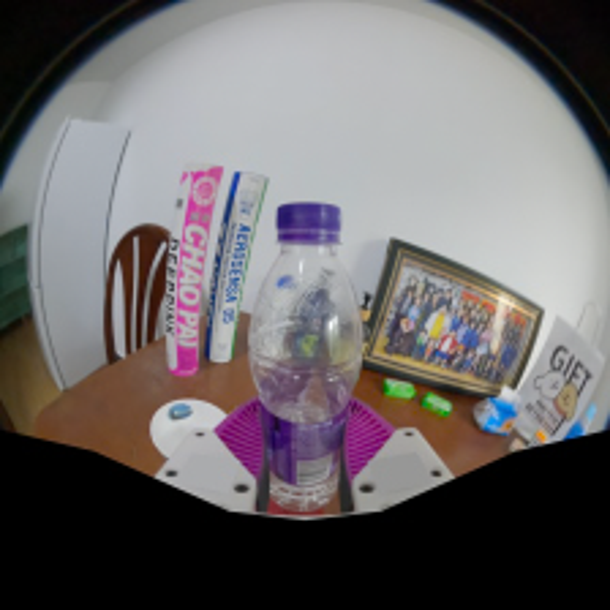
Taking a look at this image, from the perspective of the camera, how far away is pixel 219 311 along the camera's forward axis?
43.5cm

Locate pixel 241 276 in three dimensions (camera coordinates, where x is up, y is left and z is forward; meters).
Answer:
(0.050, 0.121, 0.426)

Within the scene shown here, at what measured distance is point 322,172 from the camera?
0.585m

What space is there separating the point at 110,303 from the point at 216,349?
0.624 metres

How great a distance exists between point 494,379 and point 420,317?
1.182ft

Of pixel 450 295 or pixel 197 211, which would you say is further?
pixel 450 295

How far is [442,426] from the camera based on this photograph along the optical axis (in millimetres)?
429

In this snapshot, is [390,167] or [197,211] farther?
[390,167]

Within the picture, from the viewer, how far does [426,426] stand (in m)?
0.427

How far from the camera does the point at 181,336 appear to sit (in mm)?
373

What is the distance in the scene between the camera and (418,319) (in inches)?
22.52

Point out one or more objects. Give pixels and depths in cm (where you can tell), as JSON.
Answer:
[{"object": "purple cap", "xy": [306, 221]}, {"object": "brown wooden table", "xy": [123, 404], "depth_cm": 28.0}, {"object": "white gift box", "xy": [565, 368]}, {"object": "bottle stand upright books", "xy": [200, 268], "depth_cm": 34.9}, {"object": "clear plastic water bottle", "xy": [303, 341]}]

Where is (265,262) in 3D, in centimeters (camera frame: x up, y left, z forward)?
(12.0, 12.1, 68.8)

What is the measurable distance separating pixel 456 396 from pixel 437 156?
2.275ft

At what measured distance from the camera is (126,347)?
0.715m

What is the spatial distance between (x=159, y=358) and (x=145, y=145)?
922mm

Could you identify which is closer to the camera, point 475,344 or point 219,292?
point 219,292

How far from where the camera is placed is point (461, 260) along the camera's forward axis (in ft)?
1.855
